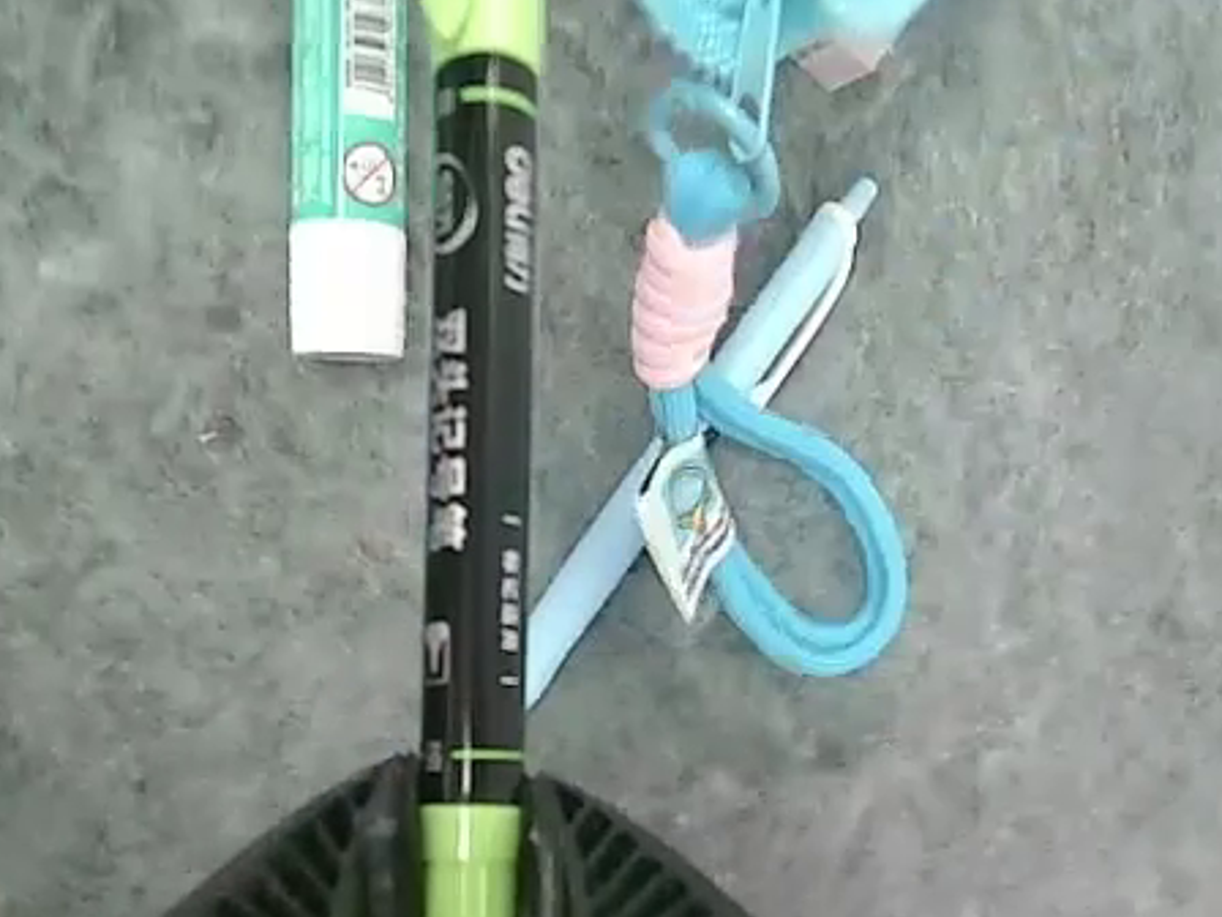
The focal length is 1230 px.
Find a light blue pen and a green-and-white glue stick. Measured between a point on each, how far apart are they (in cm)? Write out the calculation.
Light blue pen: pixel (784, 312), depth ≈ 25.8 cm
Green-and-white glue stick: pixel (350, 118), depth ≈ 20.9 cm
Offset across the image ≈ 8.5 cm
Depth offset = 25.8 − 20.9 = 4.9 cm
Distance = √(offset across the image² + depth offset²) = √(8.5² + 4.9²) = 9.8 cm
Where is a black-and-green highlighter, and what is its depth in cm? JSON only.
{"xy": [475, 473], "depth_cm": 13.1}
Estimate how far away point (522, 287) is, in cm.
13.4
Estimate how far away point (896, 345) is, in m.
0.27
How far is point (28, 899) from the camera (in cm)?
21.2
